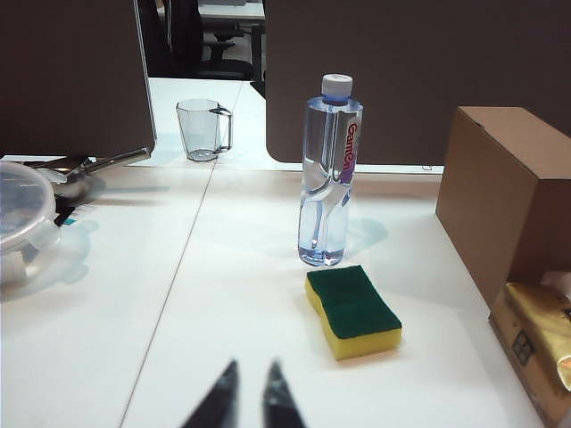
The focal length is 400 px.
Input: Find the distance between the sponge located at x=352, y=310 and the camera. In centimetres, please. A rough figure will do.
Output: Somewhere near 42 cm.
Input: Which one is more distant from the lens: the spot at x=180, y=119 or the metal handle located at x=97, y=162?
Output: Looks like the spot at x=180, y=119.
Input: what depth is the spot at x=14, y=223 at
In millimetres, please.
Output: 452 mm.
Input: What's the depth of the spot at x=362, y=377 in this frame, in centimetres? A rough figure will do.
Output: Around 38 cm.
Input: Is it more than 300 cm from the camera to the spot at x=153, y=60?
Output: No
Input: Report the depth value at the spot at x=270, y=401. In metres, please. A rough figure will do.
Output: It's 0.36 m away.
